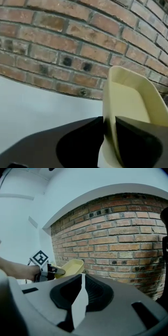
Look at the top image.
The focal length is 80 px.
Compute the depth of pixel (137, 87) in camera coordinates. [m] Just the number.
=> 0.156
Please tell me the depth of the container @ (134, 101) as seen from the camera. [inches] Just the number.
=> 5.6
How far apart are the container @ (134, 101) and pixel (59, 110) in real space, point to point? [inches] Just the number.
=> 9.9
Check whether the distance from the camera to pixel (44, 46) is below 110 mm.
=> no
